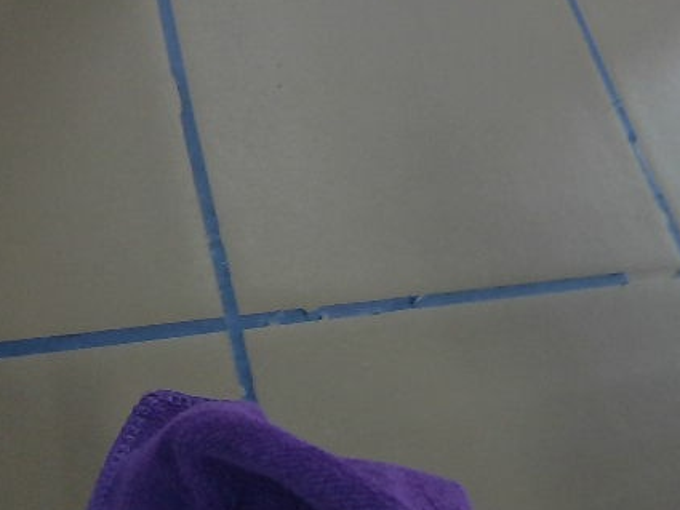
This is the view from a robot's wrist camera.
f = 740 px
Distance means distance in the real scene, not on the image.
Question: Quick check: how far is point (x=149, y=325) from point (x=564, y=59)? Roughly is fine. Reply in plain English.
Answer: roughly 18 in

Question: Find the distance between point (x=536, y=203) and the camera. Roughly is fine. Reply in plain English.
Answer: Looks like 24 in.

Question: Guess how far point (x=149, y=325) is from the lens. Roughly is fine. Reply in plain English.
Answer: Maybe 18 in.

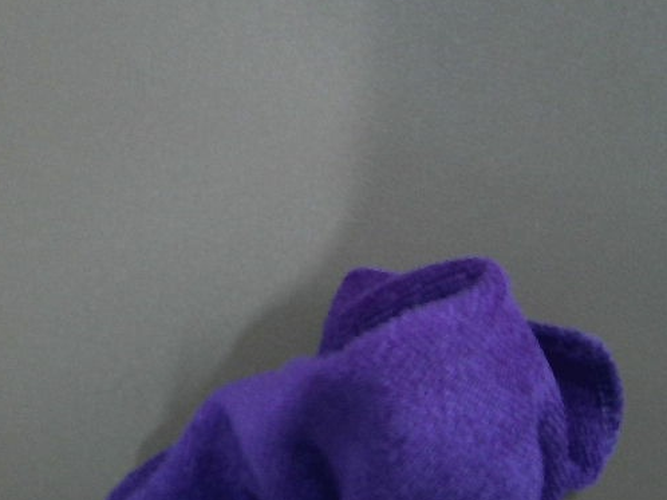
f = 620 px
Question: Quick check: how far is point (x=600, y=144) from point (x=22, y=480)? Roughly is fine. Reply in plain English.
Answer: roughly 7 in

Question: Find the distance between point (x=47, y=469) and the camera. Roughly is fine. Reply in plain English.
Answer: Looks like 6 in.

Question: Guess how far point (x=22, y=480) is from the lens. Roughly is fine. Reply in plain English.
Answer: Maybe 6 in.

